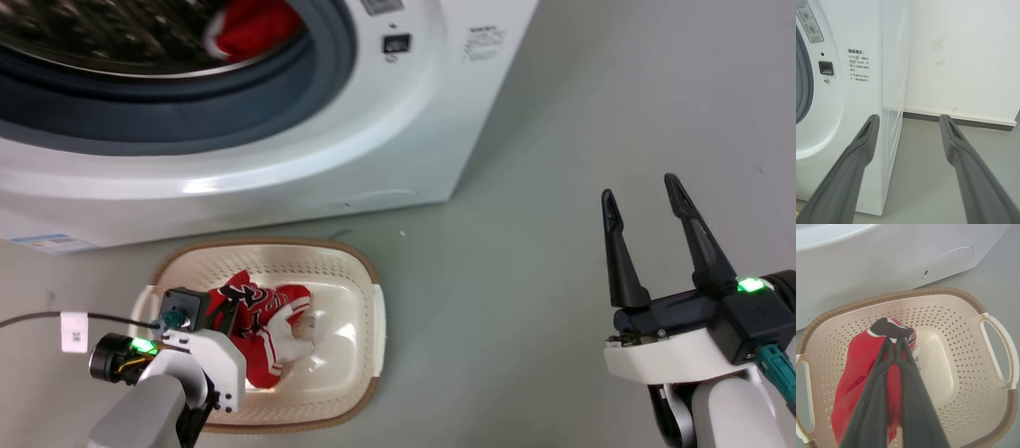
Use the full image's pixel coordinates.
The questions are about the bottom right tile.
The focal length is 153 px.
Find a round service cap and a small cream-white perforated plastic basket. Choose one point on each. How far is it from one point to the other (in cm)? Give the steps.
Round service cap: pixel (947, 263), depth ≈ 31.1 cm
Small cream-white perforated plastic basket: pixel (893, 296), depth ≈ 25.1 cm
Difference across the image ≈ 13.7 cm
Depth difference = 31.1 - 25.1 = 6.0 cm
Total distance = √(difference across the image² + depth difference²) = √(13.7² + 6.0²) = 15.0 cm
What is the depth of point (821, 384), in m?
0.264
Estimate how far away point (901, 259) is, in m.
0.250
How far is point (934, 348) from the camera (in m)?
0.377
